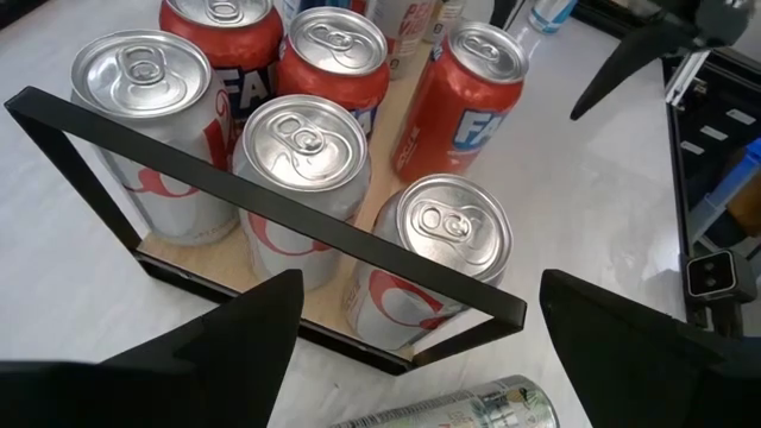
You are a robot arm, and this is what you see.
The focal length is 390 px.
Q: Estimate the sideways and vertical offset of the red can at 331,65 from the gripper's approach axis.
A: 0.038 m to the left, 0.062 m up
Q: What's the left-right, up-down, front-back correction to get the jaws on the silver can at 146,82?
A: 0.113 m to the left, 0.054 m up, 0.078 m forward
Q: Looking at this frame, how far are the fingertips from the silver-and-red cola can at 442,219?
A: 0.065 m
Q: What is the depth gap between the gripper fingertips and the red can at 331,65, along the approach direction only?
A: 0.117 m
